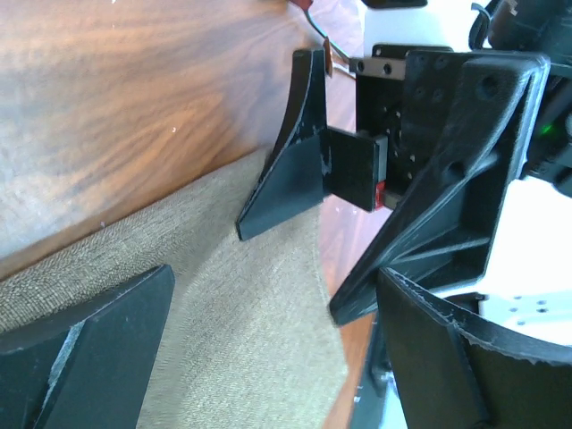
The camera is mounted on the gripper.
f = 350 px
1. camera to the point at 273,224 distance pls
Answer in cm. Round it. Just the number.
23
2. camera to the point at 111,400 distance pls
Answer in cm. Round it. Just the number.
10
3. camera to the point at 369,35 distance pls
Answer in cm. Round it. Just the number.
19
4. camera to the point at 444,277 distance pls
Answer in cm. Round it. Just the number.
17
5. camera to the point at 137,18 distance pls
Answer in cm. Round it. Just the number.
16
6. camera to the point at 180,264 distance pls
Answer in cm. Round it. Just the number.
17
